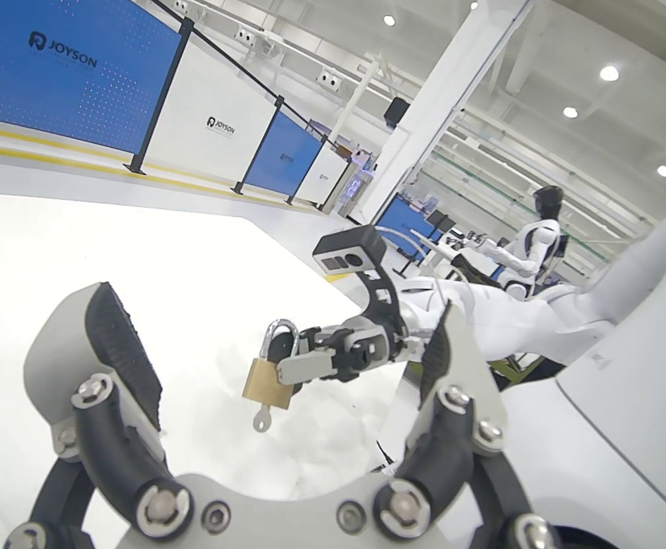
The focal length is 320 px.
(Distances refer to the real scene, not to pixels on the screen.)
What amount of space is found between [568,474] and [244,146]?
3.821 metres

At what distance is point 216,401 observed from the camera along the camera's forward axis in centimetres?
32.2

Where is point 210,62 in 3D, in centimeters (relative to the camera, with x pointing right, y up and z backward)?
(-98.9, 172.5, -252.3)

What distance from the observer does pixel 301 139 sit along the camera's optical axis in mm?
4392

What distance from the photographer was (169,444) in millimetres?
252

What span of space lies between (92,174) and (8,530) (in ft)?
7.824

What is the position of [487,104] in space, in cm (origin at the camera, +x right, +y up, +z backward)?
(304.0, 335.7, -669.2)

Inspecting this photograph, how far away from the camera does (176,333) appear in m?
0.369

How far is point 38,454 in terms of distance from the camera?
0.184 metres

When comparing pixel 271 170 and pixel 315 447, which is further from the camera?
pixel 271 170

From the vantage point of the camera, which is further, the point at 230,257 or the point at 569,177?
the point at 569,177

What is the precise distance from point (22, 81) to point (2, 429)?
2.318 m

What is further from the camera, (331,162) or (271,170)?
(331,162)

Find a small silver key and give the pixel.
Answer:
(261, 419)

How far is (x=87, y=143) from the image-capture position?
2043 millimetres

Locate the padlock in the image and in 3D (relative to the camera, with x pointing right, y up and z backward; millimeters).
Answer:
(267, 383), at (-55, -92, -260)

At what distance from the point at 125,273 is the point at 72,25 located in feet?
7.112

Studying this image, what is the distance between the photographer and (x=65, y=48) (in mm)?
1611

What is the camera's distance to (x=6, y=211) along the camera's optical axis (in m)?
0.352
